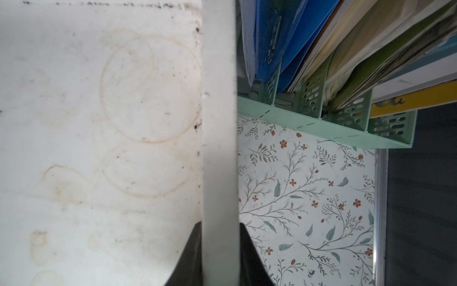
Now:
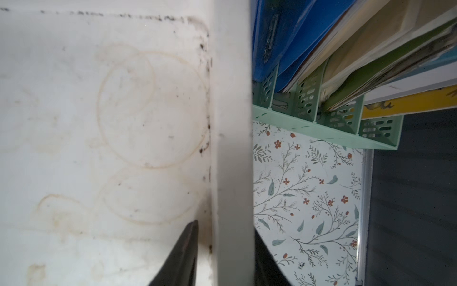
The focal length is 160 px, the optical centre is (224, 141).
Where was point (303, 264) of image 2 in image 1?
[312, 272]
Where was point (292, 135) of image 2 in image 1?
[298, 135]
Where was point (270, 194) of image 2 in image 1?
[276, 195]
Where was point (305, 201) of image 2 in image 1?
[314, 203]
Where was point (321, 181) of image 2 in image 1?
[330, 183]
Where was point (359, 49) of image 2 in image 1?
[361, 40]
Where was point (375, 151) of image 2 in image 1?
[389, 152]
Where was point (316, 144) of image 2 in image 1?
[323, 145]
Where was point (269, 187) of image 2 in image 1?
[275, 188]
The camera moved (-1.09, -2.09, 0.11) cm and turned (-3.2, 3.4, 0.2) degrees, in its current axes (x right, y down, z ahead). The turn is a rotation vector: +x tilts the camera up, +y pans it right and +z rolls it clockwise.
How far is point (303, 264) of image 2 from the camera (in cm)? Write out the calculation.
In image 1: (312, 272)
Lens distortion: small, but non-square pixels can throw off triangulation
Depth ≈ 36.0 cm
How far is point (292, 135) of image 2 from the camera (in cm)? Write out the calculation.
In image 1: (298, 135)
Lens distortion: small
Corrected for the turn = (298, 135) rotated by (3.2, -3.4, -0.2) degrees = (287, 126)
Disparity in y = 126 - 135 = -9 px, too small to triangulate
Depth ≈ 36.4 cm
